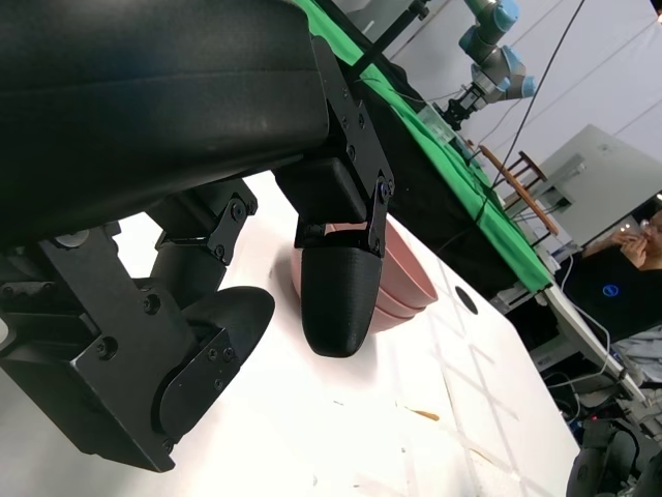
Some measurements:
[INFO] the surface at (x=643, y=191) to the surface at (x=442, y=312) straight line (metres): 1.39
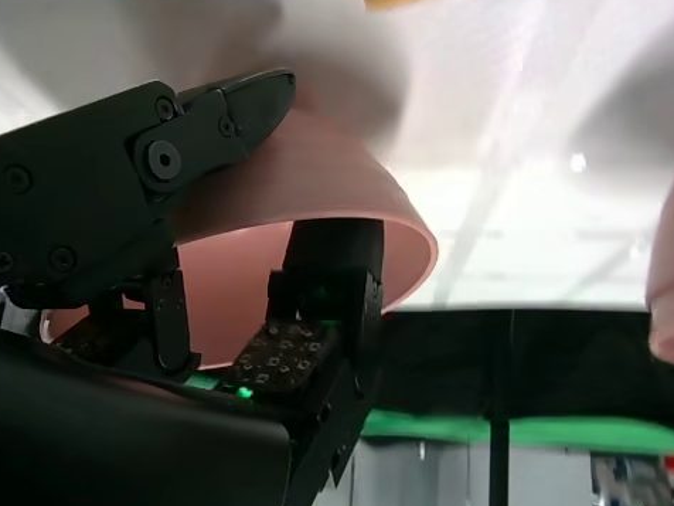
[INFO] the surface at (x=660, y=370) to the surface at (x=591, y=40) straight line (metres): 0.79
